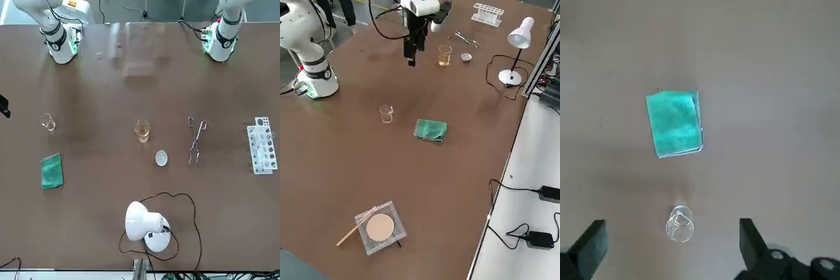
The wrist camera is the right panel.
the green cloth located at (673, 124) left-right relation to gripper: left
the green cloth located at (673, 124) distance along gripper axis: 0.373 m
